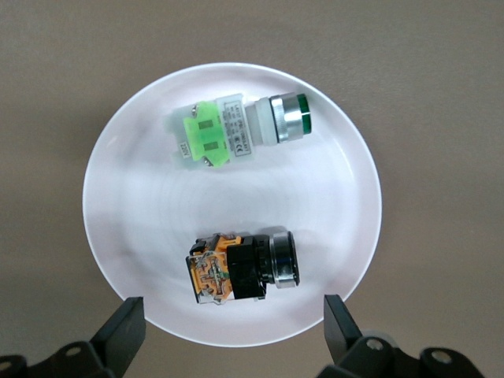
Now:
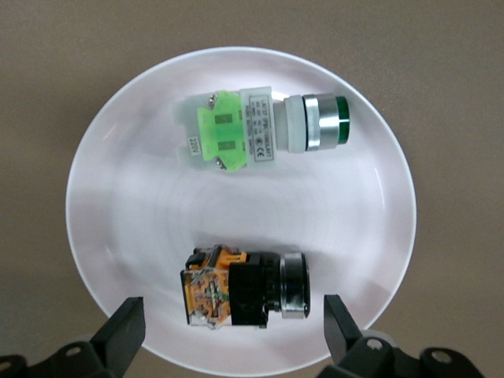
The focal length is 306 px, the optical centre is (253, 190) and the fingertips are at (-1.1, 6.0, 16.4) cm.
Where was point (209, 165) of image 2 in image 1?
[198, 165]
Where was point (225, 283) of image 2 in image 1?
[224, 263]
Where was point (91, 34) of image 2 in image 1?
[89, 67]
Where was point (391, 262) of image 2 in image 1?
[365, 233]
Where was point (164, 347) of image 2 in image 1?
[178, 326]
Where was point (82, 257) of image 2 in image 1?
[101, 258]
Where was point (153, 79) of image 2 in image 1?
[144, 99]
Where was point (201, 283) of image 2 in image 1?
[204, 265]
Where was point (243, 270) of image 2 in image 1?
[239, 250]
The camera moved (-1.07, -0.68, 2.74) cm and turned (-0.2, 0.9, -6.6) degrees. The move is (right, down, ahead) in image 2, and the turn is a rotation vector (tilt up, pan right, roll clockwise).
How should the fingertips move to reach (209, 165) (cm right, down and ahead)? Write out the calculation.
In image 1: (198, 165)
Lens distortion: small, but there's too little parallax to triangulate reliably
Estimated depth ~ 14.8 cm
Right of the camera = (x - centre x) * depth / focal length = (209 - 253) * 14.8 / 306 = -2.1 cm
Down from the camera = (y - centre y) * depth / focal length = (165 - 190) * 14.8 / 306 = -1.2 cm
Offset = (right, down, depth) - fingertips = (-2.1, -1.2, 14.8) - (-1.1, 6.0, 16.4) = (-1.0, -7.2, -1.6) cm
Between the fingers? no
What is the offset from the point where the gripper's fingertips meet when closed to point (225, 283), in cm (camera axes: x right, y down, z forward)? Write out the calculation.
In image 1: (224, 263)
Lens distortion: small
Without the rotation = (224, 263) rotated by (0.2, -0.9, 6.6) degrees = (211, 258)
Shift in y = 258 - 283 = -25 px
Pixels from centre = 258 - 190 = 68 px
Depth = (focal length * move down - pixels from centre * move ahead) / shift = (306 * (-0.68) - 68 * 2.74) / (-25) = (-208.08 - 186.32) / (-25) = -394.4 / (-25) = 15.8 cm
Right of the camera = (x - centre x) * depth / focal length = (225 - 253) * 15.8 / 306 = -1.4 cm
Down from the camera = (y - centre y) * depth / focal length = (283 - 190) * 15.8 / 306 = 4.8 cm
Offset = (right, down, depth) - fingertips = (-1.4, 4.8, 15.8) - (-1.1, 6.0, 16.4) = (-0.3, -1.2, -0.6) cm
Between the fingers? maybe
